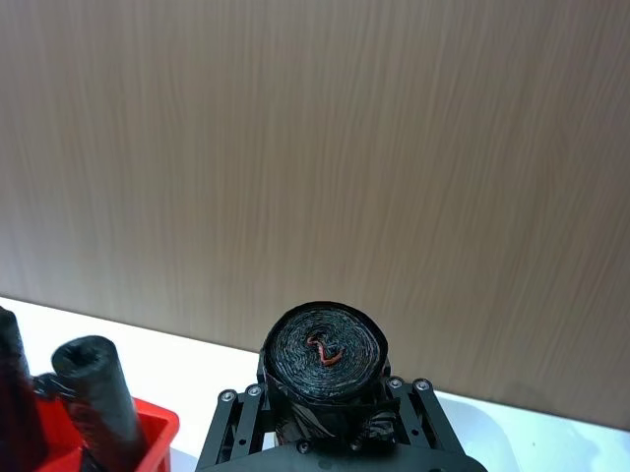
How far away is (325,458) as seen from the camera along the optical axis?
110mm

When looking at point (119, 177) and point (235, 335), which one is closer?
point (119, 177)

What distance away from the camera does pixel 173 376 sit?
0.47m

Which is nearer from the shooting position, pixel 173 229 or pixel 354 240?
pixel 354 240

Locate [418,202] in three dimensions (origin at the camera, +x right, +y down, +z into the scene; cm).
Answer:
(11.3, -3.7, 41.4)

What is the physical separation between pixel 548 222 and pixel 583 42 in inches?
6.58

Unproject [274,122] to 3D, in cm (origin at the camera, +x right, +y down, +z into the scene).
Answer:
(-4.1, -12.0, 40.8)

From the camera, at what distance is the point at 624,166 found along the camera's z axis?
0.36 metres

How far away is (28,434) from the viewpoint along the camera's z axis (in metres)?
0.33

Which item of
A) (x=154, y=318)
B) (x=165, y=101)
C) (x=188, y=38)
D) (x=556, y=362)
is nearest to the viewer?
(x=188, y=38)

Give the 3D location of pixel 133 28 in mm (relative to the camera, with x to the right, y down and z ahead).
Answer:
(-186, -216, 397)

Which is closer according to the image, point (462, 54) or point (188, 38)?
point (462, 54)

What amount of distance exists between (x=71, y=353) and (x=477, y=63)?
41.0 cm

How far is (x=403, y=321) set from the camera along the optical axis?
1.554ft

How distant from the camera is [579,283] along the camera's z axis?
41.6 centimetres

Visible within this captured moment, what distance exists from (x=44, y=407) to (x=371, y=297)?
348 mm

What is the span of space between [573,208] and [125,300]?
559 millimetres

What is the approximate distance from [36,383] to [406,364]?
39.3cm

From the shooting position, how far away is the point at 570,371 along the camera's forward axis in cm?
45.9

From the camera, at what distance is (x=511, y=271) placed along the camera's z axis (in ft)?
1.39

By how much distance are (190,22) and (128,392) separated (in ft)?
1.14

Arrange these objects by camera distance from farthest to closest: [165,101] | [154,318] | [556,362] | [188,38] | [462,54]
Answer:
[154,318]
[556,362]
[165,101]
[188,38]
[462,54]

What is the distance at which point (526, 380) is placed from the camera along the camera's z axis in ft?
1.56
